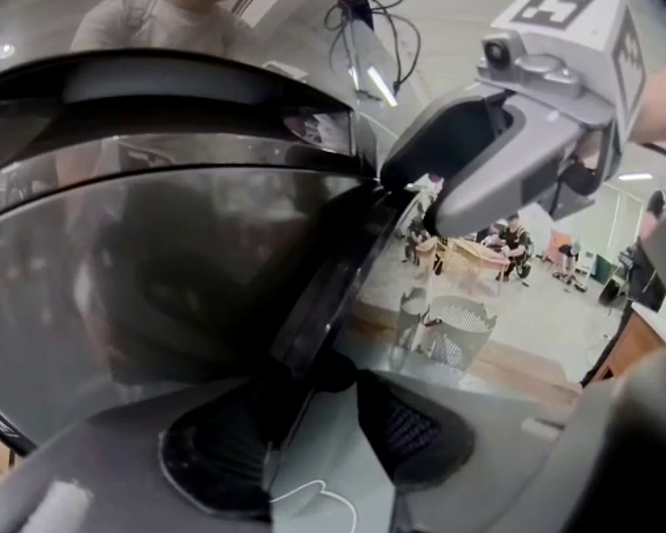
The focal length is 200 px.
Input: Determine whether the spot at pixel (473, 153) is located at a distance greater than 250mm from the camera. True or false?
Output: False.
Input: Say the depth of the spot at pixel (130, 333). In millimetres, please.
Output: 45mm.
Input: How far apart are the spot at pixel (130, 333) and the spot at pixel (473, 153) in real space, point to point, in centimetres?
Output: 21.7cm.
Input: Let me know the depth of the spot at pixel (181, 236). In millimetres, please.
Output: 56mm.
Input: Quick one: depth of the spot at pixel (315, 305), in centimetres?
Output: 9.5cm.
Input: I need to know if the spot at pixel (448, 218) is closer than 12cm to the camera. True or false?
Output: True.
